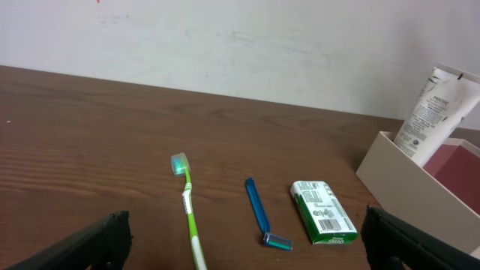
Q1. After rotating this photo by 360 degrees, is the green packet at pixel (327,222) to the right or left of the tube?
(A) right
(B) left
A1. (B) left

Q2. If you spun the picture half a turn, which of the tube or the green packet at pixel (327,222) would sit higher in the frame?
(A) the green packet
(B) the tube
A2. (A) the green packet

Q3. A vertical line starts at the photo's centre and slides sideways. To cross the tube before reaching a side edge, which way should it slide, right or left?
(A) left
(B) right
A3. (B) right

